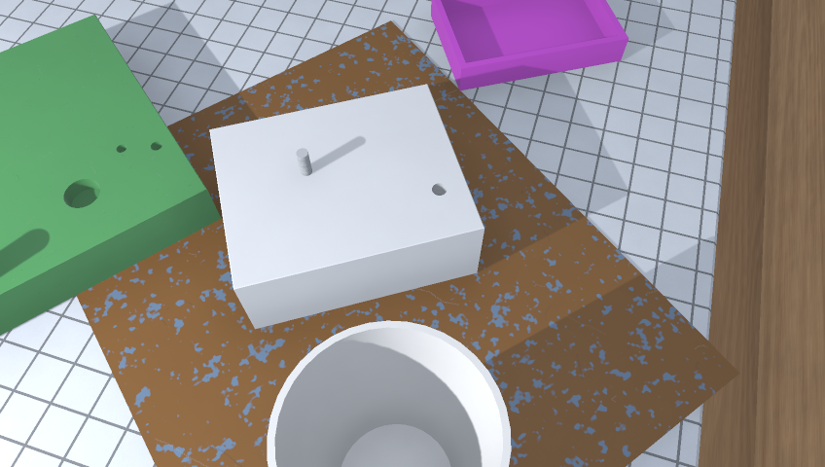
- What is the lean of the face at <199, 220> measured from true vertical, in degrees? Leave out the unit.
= 0
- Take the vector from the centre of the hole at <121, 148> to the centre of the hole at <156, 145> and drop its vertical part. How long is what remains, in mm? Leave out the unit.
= 21
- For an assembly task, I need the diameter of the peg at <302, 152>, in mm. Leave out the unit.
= 7
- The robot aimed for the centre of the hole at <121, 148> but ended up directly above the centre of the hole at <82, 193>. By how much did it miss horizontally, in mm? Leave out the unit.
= 37
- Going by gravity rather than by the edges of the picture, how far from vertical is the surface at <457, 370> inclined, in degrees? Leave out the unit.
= 8
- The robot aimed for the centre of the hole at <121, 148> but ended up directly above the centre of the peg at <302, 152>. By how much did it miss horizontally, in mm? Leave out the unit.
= 124
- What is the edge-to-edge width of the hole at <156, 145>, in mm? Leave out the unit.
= 7
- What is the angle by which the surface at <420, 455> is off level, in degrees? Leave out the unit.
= 0
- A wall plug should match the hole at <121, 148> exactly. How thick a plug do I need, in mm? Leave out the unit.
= 6
